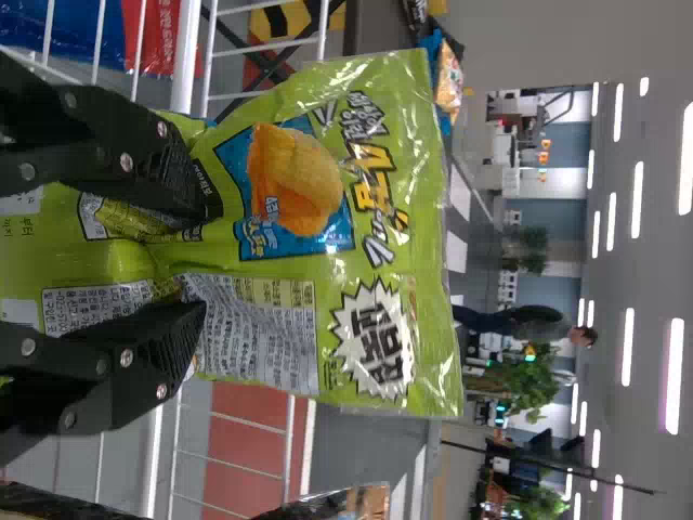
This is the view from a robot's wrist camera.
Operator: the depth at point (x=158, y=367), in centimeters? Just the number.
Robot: 14.4
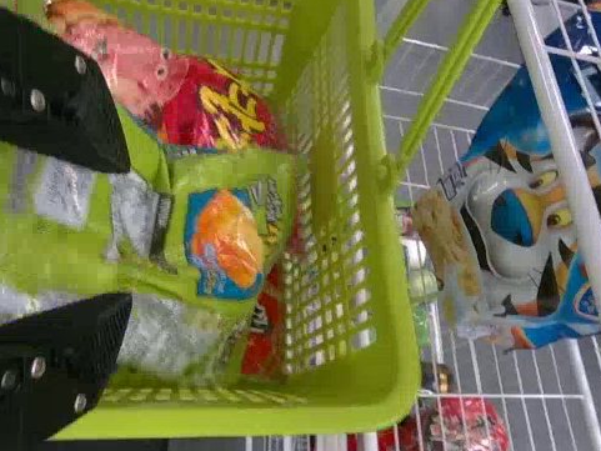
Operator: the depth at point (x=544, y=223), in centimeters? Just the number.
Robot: 41.3
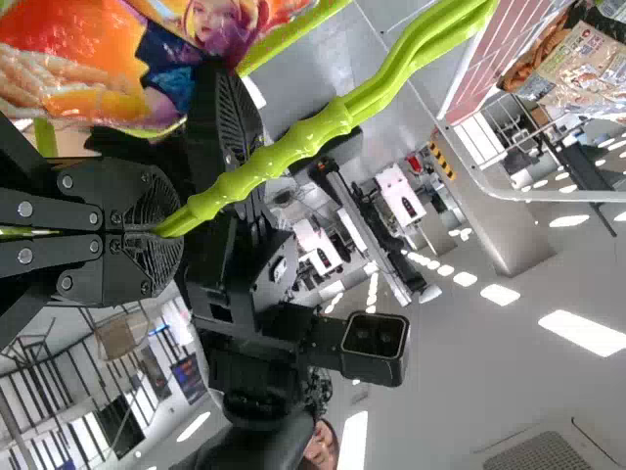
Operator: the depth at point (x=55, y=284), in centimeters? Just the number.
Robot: 13.1
